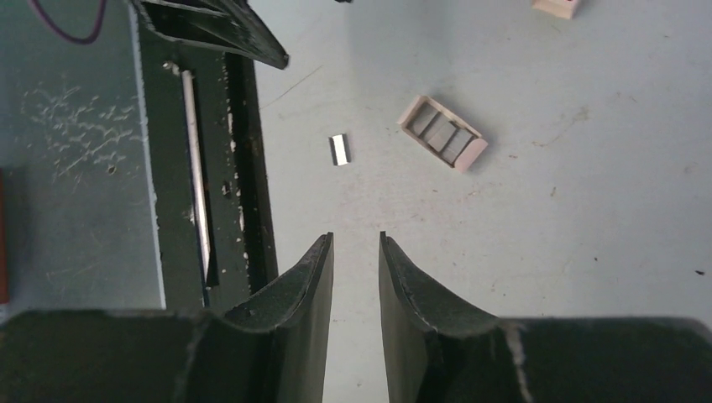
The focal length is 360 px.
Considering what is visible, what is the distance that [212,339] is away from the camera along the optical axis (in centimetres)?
3.5

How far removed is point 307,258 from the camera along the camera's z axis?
0.114 metres

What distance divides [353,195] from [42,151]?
46.7 cm

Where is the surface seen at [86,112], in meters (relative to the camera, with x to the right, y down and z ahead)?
(-0.345, -0.113, 0.452)

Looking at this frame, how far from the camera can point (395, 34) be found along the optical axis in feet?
0.980

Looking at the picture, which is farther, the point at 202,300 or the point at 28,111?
the point at 28,111

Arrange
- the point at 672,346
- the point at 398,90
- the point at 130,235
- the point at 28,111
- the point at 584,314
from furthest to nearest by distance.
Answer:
the point at 28,111 > the point at 130,235 > the point at 398,90 > the point at 584,314 > the point at 672,346

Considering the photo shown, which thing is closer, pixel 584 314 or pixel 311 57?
pixel 584 314

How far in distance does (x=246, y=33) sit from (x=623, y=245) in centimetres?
27.0

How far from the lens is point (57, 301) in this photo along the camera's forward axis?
0.485m

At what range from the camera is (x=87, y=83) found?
17.70 inches

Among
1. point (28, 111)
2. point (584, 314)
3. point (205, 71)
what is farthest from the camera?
point (28, 111)

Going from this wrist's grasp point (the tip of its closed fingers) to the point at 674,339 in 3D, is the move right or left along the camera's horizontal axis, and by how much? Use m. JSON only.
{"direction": "right", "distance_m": 0.030}

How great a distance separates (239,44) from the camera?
0.200 metres

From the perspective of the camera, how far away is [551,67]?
25.5cm

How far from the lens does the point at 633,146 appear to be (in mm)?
238

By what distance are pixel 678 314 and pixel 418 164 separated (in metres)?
0.199

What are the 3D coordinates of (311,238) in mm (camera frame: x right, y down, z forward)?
(-44, 34, 336)

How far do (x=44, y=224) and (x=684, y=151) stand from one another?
0.695 m

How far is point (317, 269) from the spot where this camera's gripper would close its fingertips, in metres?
0.048

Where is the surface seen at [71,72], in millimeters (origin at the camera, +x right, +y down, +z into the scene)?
(-370, -166, 461)

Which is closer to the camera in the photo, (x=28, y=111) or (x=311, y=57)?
(x=311, y=57)

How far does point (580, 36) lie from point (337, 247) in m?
0.245

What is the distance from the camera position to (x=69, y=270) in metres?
0.474

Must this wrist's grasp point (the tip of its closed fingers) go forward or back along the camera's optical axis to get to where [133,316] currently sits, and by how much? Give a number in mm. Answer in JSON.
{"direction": "back", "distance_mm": 116}

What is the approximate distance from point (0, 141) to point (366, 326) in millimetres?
612

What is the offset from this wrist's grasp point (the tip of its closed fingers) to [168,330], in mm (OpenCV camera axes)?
(-16, -5, -116)
